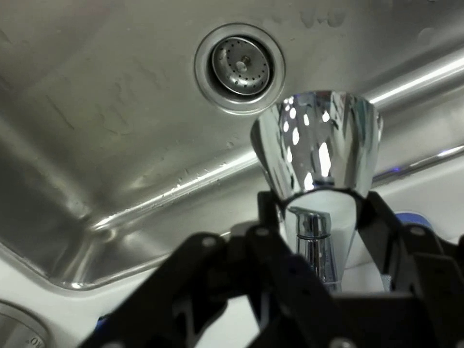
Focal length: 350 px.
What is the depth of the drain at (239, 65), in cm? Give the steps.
Physical span ~ 11.4 cm
Opposite edges: (237, 23), (242, 114)
Apparent span = sqrt((242 - 237)**2 + (114 - 23)**2) = 91 px
Distance = focal length * physical span / apparent span = 350 * 11.4 / 91 = 43.8 cm
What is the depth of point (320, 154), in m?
0.145
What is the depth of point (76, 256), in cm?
54.5
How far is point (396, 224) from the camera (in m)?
0.133
